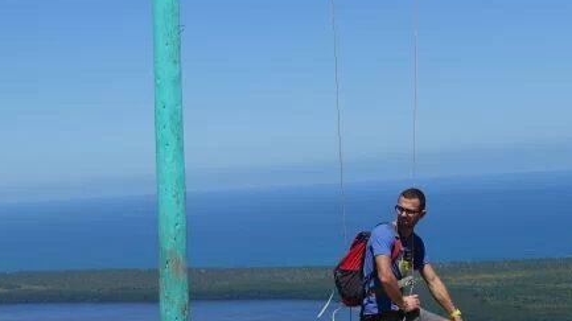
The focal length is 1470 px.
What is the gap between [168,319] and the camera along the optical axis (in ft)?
37.4

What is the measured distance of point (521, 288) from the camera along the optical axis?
206 feet

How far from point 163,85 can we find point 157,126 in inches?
12.7

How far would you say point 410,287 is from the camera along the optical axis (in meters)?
11.3

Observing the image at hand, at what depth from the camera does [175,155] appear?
11406mm

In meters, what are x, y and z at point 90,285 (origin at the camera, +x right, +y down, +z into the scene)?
(-10.65, 6.84, 79.37)

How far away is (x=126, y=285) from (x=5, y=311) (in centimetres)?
1125

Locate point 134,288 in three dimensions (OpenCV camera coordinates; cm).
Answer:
(-789, 666, 7579)

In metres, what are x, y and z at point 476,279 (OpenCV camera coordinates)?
(8.87, 5.56, 69.27)

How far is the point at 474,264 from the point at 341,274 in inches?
2711

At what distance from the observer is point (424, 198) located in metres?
10.9

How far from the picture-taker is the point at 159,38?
37.4 ft

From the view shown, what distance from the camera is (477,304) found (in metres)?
56.1

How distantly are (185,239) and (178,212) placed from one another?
0.23m

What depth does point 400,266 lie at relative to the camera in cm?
1119

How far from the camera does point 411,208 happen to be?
36.1 ft

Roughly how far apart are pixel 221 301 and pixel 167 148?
184 ft
